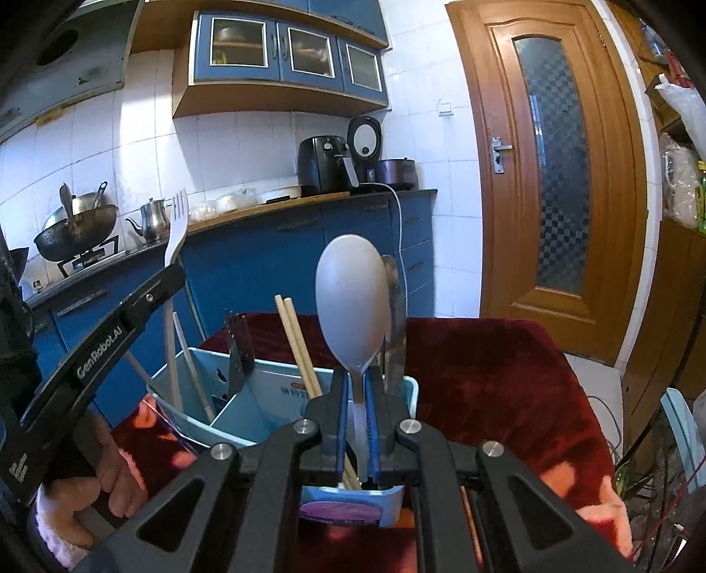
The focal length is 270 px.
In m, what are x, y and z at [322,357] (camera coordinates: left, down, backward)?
(0.043, 0.071, -0.368)

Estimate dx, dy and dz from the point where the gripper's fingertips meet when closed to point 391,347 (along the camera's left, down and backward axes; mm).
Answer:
(-18, -15, -9)

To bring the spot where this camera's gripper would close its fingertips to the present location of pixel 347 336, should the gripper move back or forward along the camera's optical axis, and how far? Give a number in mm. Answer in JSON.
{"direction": "back", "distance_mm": 27}

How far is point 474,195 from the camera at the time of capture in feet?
3.880

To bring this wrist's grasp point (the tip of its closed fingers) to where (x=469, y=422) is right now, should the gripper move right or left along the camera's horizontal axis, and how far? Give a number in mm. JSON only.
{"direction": "right", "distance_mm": 112}

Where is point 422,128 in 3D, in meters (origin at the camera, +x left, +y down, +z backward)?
(-0.366, -0.955, -1.193)

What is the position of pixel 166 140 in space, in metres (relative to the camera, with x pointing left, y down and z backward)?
(0.778, -0.690, -0.762)

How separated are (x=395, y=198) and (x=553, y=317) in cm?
96.0

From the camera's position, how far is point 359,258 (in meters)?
0.097

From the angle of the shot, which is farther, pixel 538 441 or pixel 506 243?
pixel 506 243

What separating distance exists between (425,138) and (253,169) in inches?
35.51

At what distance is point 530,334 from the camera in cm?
33.9

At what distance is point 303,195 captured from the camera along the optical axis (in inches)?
43.84

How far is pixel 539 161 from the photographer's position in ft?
2.845

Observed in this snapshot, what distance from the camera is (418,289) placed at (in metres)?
1.417

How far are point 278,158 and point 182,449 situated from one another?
4.338 ft

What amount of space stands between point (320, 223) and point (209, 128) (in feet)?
2.438

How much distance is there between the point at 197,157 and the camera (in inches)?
35.04

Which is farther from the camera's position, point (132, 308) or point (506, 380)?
point (506, 380)

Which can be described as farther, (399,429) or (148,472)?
(148,472)

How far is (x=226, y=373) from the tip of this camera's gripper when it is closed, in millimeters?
128

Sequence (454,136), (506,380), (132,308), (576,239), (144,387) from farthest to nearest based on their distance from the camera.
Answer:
(454,136) → (576,239) → (144,387) → (506,380) → (132,308)

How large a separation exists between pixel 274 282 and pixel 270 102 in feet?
2.941

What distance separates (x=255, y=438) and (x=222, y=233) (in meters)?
0.581

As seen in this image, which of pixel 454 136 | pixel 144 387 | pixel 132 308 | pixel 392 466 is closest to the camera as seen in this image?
pixel 392 466

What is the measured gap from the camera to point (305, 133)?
4.053ft

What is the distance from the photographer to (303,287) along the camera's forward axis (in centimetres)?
86.2
